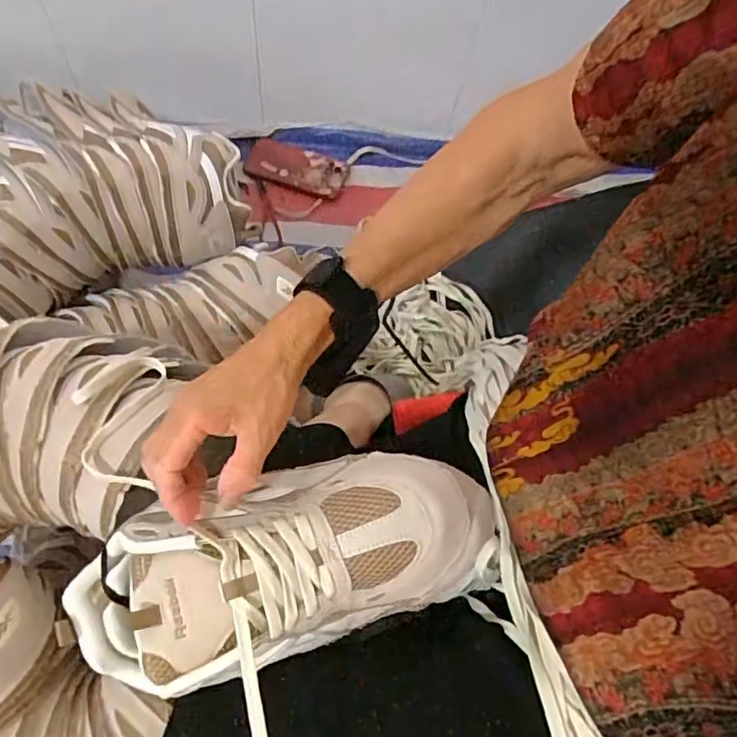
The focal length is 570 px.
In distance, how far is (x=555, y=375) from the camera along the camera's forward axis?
13.60 inches

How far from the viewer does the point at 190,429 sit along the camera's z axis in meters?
0.31

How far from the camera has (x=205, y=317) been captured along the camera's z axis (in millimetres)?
609

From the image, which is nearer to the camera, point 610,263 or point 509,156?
point 610,263

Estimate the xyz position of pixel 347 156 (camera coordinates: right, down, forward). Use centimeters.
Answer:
(-3.9, -33.2, 91.2)

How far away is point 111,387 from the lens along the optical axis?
39.0cm

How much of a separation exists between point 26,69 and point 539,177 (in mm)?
795

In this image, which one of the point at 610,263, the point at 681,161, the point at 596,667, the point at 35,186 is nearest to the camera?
the point at 681,161

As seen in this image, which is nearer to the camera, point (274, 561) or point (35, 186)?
point (274, 561)

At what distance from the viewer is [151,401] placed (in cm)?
39.6

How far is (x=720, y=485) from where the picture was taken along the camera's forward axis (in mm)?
261

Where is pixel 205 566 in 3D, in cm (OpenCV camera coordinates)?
(-10.0, 12.1, 33.5)

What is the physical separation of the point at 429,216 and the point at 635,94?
12.0 cm

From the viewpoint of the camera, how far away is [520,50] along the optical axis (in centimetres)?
87.9

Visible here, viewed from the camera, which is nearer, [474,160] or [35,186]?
[474,160]

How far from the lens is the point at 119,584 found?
361 mm

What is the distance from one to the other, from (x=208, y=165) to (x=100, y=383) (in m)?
0.28

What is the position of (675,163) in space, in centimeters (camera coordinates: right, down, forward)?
(11.9, -8.1, 24.9)

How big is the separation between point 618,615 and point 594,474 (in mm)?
73

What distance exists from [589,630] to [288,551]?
0.17 m

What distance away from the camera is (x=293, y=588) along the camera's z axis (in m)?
0.34

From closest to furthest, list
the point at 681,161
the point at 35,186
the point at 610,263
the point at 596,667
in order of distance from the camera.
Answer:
the point at 681,161, the point at 610,263, the point at 596,667, the point at 35,186

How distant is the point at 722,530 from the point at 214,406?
23.9cm
